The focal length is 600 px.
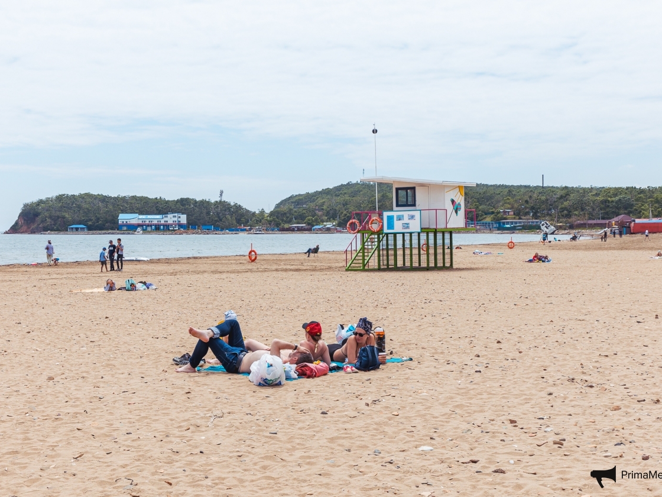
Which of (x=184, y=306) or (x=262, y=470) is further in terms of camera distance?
(x=184, y=306)

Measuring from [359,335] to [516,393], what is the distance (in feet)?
8.54

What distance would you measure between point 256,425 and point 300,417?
21.1 inches

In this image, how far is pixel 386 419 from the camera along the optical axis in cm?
651

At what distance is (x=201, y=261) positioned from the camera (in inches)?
1875

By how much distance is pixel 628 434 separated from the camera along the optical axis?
5751mm

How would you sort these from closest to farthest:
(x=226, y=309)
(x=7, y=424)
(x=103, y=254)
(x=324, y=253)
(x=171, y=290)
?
(x=7, y=424) < (x=226, y=309) < (x=171, y=290) < (x=103, y=254) < (x=324, y=253)

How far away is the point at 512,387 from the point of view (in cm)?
764

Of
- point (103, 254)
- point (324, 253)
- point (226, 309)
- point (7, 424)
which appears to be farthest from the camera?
point (324, 253)

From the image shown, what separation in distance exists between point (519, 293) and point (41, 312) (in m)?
13.4

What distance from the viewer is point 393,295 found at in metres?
18.4

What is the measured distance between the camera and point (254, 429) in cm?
627

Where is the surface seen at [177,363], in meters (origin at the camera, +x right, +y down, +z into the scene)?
(-2.35, 1.77, 9.21)

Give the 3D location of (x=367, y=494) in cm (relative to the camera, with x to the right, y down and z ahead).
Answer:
(28, 192, 466)

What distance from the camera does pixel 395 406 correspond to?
6991mm

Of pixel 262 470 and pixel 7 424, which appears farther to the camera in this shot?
pixel 7 424

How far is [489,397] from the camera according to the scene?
722 centimetres

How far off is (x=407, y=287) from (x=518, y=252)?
34122 millimetres

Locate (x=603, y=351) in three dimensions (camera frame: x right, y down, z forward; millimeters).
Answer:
(4348, 1639, 9503)

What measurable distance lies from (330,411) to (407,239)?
241ft

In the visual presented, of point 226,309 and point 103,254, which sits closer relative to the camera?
point 226,309

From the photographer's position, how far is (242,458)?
5.46 m

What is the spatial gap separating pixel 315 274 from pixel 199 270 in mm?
9102
